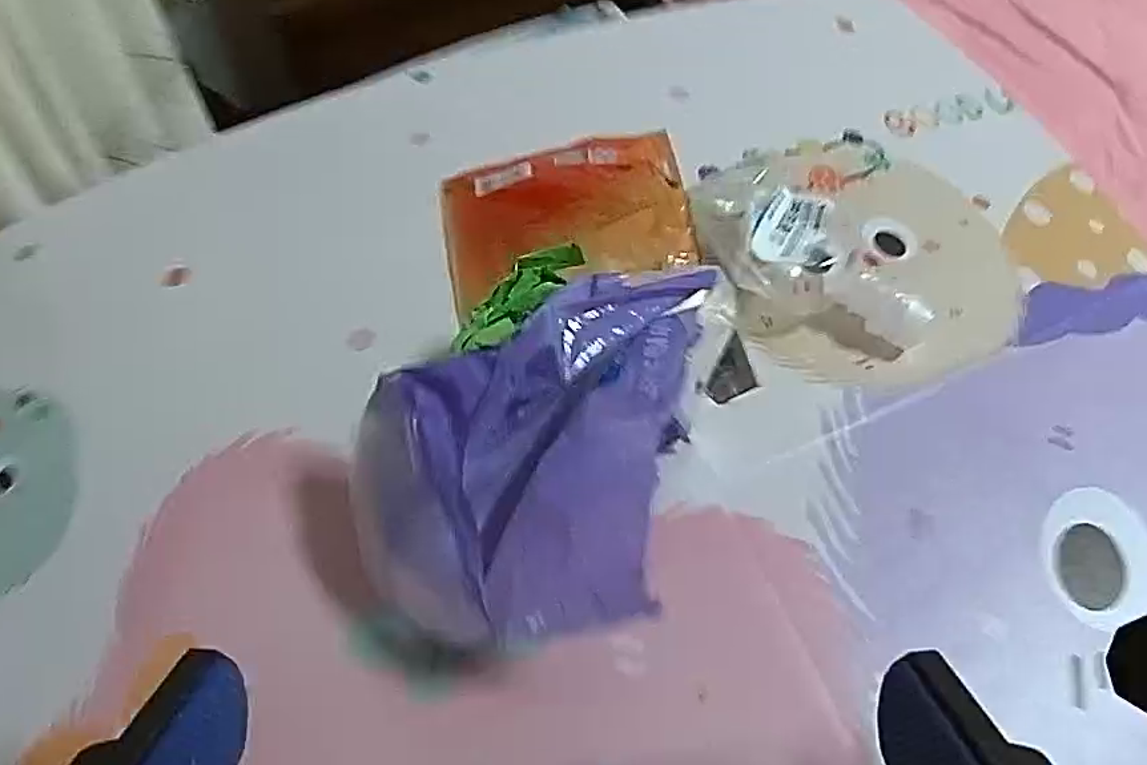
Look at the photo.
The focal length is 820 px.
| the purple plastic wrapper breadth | 10.0cm. |
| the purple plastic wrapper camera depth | 25.0cm. |
